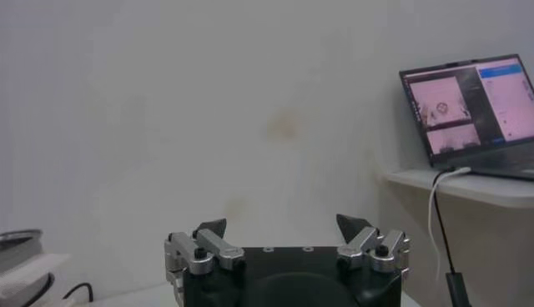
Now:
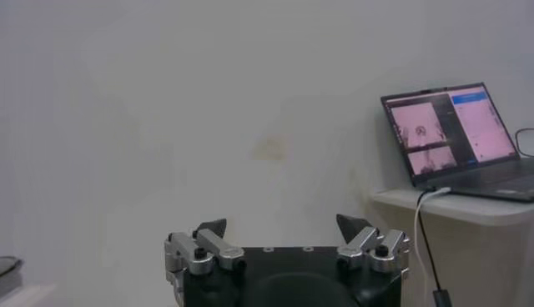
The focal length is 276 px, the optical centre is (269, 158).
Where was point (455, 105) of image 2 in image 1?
[483, 79]
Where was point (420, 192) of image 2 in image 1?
[438, 172]
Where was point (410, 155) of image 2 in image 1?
[428, 134]
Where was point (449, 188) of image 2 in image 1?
[469, 169]
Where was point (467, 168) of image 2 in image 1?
[492, 147]
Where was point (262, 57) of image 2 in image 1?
[273, 31]
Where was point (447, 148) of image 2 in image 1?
[471, 126]
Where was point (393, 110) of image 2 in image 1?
[412, 86]
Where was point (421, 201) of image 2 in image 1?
[437, 182]
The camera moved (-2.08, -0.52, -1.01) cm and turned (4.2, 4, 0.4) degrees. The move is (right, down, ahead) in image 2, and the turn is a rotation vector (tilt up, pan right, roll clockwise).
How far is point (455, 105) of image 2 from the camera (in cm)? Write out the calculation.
Match in image 1: (483, 79)
Lens distortion: small
With the camera's turn undone = (483, 79) rotated by (-4.2, -4, -0.4) degrees = (450, 102)
Shift in x = 450 − 455 = -5 px, too small to triangulate
Depth by eye ≈ 76.5 cm
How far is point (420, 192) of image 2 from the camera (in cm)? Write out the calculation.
Match in image 1: (438, 172)
Lens distortion: small
With the camera's turn undone = (438, 172) rotated by (-4.2, -4, -0.4) degrees = (414, 190)
Shift in x = 414 − 420 = -6 px, too small to triangulate
Depth by eye ≈ 63.7 cm
